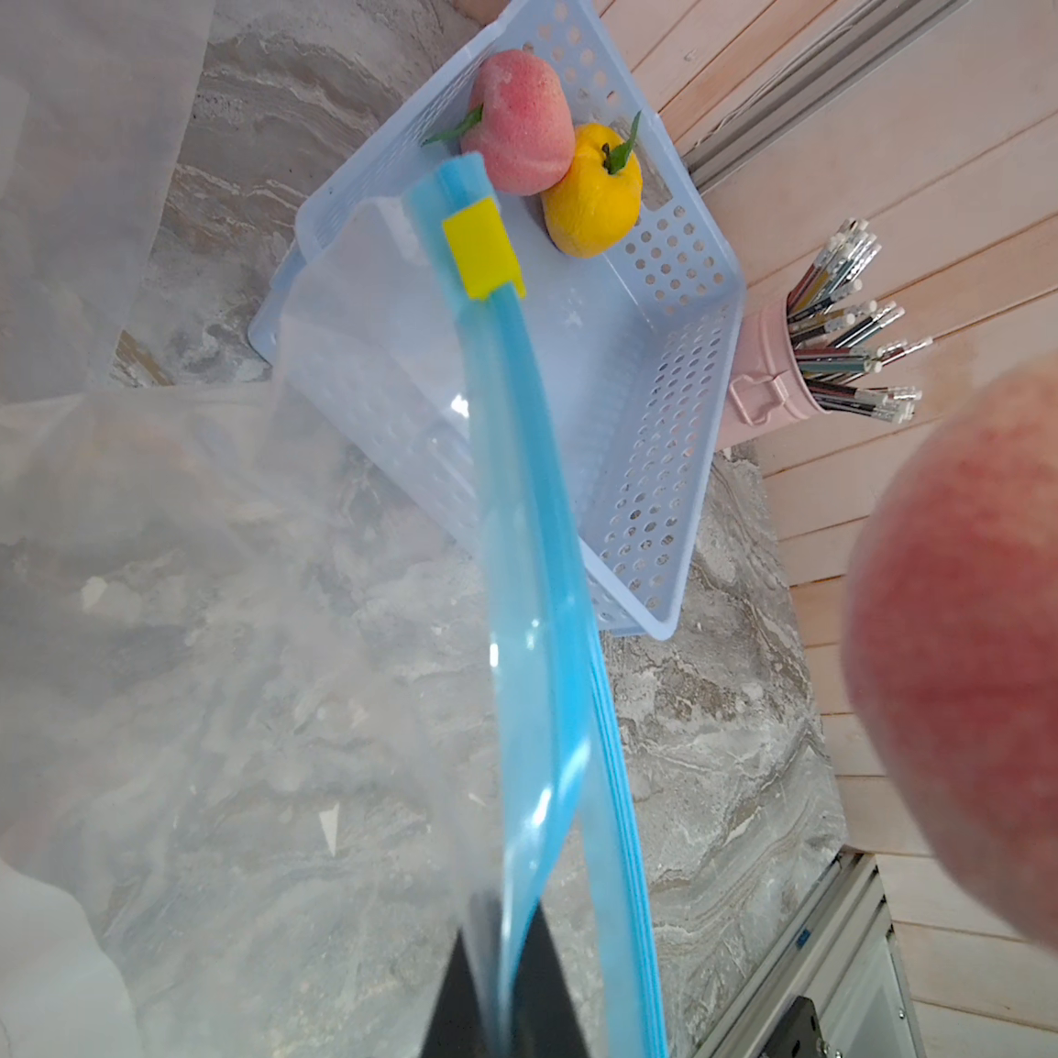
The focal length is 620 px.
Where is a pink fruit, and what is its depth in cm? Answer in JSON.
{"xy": [521, 135], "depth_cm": 36.4}
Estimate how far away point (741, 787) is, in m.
0.493
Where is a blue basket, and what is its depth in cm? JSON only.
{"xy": [637, 314], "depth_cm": 51.9}
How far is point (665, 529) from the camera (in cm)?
36.6
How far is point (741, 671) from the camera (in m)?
0.530
